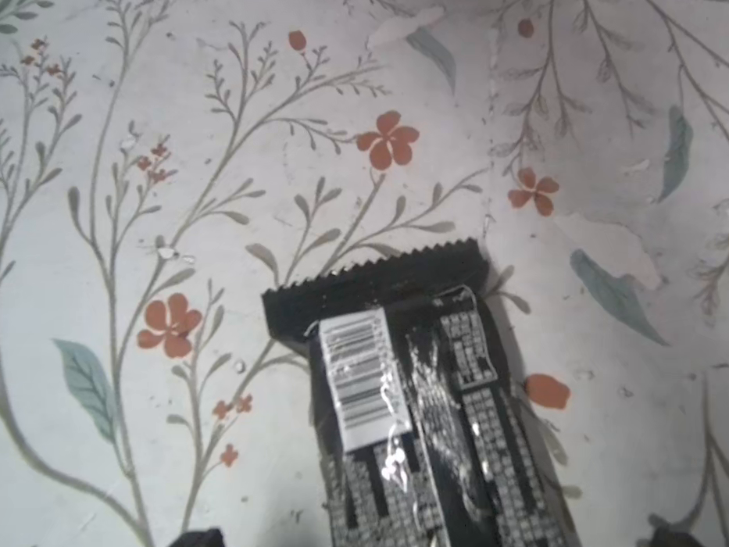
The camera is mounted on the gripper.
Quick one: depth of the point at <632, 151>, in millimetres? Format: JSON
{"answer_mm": 151}
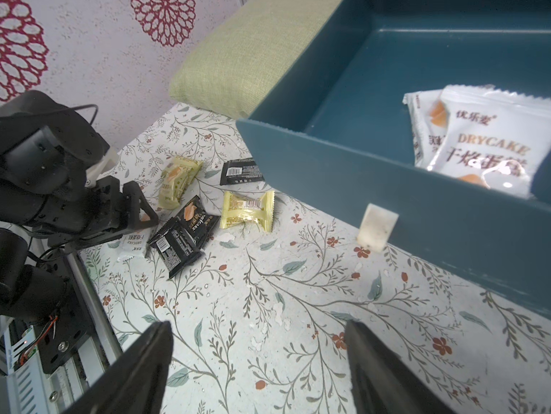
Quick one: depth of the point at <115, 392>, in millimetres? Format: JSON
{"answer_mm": 61}
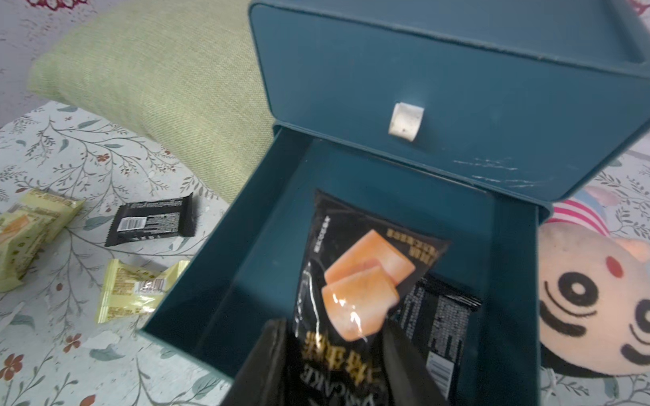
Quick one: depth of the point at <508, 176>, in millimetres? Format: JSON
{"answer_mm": 147}
